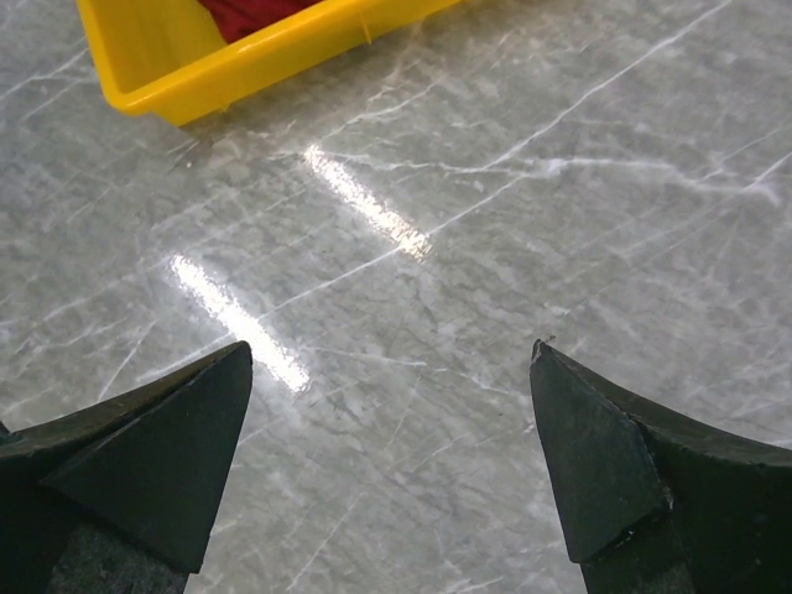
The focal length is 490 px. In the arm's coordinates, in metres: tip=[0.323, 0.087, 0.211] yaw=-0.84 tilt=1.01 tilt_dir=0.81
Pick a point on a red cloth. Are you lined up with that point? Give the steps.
Red cloth: at (229, 21)
Going straight down, the gripper lands at: (436, 357)
Offset right in the picture ≈ -0.159 m
Offset up in the picture ≈ 0.260 m
Picture right, in the arm's axes = (cos(yaw), sin(yaw)) = (cos(-0.84), sin(-0.84)) = (0.667, -0.745)
Picture up, in the arm's axes = (-sin(yaw), cos(yaw)) = (0.745, 0.667)
Move = offset right × picture right + offset up × picture up = -0.159 × (0.667, -0.745) + 0.260 × (0.745, 0.667) = (0.088, 0.292) m
New position = tip + move = (0.323, 0.087) + (0.088, 0.292) = (0.411, 0.379) m
Distance to move = √(0.088² + 0.292²) = 0.305 m
Lined up (within 0.02 m)? 0.305 ≥ 0.02, so no
